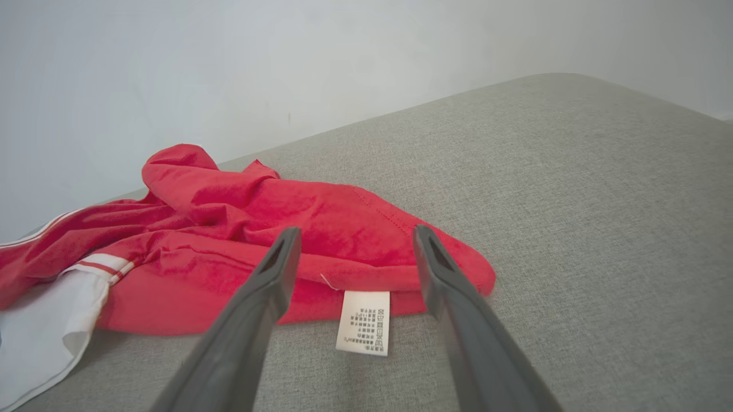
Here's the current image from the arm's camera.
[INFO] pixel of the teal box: teal box not found
[INFO] the small white care label depth value: 152 mm
